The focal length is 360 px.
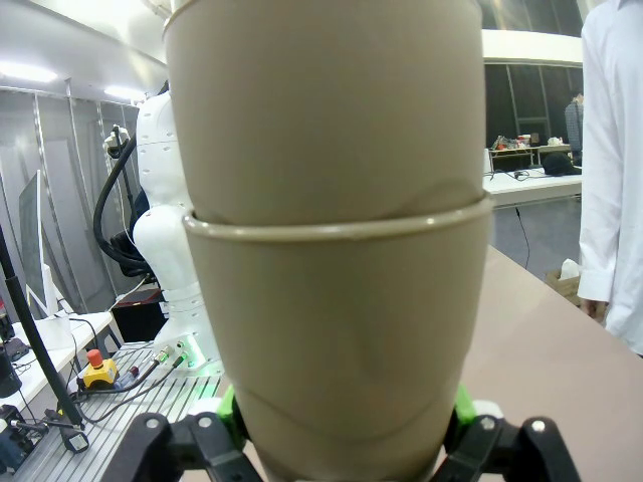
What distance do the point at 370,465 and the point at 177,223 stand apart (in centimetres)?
72.3

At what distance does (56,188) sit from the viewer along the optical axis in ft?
9.88

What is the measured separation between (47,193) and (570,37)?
854.9cm

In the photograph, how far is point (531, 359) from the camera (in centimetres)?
42.1

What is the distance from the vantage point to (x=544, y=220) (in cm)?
323.1

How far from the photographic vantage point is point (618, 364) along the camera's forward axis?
34.6 centimetres

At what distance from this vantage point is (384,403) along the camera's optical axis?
7.4 cm

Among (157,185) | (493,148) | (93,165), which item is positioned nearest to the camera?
(157,185)

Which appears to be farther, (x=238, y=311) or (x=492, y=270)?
(x=492, y=270)

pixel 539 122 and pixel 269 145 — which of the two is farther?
pixel 539 122

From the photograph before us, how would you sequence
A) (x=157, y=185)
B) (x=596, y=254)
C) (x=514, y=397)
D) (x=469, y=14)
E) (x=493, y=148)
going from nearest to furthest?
(x=469, y=14) < (x=514, y=397) < (x=596, y=254) < (x=157, y=185) < (x=493, y=148)

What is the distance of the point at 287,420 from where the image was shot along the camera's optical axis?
7.9 centimetres

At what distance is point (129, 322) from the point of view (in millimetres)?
2147

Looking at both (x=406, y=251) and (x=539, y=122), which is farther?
(x=539, y=122)

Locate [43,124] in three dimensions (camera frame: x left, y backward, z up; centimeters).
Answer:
(286.1, -272.2, 133.8)

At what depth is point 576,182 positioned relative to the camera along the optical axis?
1.63 m

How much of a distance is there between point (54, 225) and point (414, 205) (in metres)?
4.01

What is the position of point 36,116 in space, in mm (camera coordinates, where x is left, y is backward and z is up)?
(2830, -2562, 1361)

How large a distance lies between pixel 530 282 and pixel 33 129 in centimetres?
401.1

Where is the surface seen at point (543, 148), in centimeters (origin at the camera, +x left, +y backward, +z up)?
(-366.2, -498.4, 175.6)

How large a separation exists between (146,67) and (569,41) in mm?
7191

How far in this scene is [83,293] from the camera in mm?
3411

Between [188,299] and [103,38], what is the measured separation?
318.1 cm
